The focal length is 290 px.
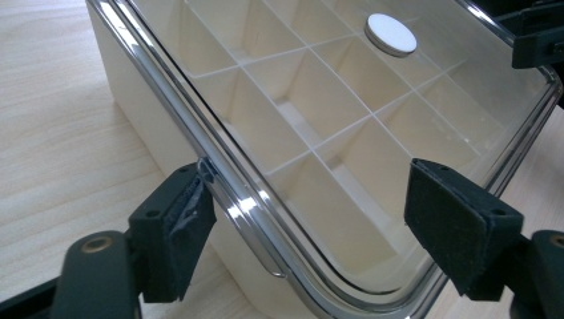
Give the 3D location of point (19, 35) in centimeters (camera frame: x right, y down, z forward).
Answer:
(-16.4, -7.8, 18.0)

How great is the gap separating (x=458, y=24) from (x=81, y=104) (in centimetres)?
31.2

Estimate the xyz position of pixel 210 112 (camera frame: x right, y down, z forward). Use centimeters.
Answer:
(-2.4, -1.6, 9.9)

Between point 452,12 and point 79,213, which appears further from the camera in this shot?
point 452,12

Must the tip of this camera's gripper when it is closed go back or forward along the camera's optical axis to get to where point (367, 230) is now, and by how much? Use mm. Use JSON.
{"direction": "forward", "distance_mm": 28}

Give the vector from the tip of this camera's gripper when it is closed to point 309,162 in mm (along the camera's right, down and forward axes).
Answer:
(5, -6, 37)

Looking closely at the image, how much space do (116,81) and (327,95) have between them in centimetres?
12.7

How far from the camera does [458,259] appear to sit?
0.07 meters

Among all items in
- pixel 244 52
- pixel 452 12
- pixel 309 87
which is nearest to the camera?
pixel 309 87

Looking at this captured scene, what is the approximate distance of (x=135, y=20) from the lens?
110 millimetres

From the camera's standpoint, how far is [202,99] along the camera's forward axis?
0.10m

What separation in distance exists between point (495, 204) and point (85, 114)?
197mm

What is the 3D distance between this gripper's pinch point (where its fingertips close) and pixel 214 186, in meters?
0.04

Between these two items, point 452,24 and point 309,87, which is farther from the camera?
point 452,24

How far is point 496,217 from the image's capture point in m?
0.06

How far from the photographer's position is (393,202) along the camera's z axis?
7.54 inches

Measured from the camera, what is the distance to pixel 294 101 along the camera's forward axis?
22.0 centimetres

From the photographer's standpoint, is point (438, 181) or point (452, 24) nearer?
point (438, 181)

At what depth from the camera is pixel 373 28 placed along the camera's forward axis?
0.17 meters

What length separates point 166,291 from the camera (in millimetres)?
64

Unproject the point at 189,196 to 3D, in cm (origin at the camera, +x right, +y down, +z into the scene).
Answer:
(-2.4, 1.0, 7.6)

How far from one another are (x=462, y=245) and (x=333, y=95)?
0.14 meters

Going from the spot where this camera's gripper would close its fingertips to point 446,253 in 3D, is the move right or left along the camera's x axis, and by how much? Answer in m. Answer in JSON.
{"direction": "right", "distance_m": 0.034}

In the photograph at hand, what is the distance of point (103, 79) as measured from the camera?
18.4 centimetres

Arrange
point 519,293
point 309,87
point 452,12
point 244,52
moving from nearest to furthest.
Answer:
point 519,293 → point 309,87 → point 244,52 → point 452,12

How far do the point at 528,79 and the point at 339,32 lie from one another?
16.1 centimetres

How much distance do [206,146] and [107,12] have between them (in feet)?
0.23
